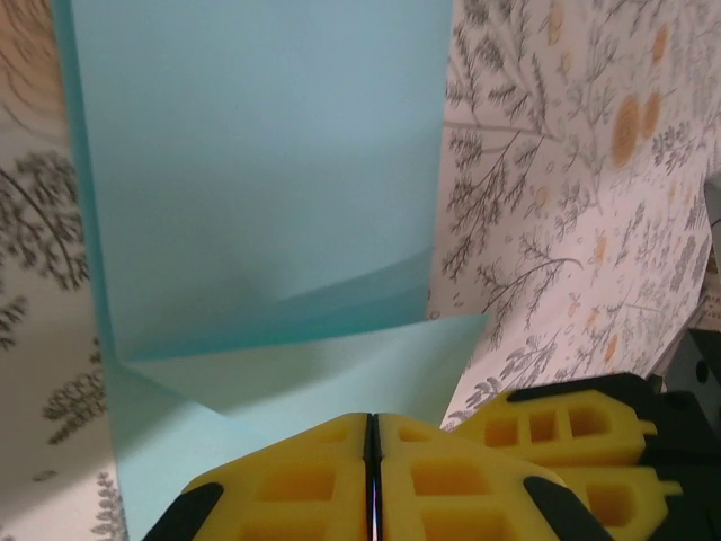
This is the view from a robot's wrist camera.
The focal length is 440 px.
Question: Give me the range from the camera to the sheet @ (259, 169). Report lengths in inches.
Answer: I'd estimate 3.8 in.

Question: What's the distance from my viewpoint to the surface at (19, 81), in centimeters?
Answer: Looks like 6.6 cm.

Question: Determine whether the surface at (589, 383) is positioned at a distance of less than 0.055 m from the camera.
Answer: No.

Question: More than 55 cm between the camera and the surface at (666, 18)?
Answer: No.

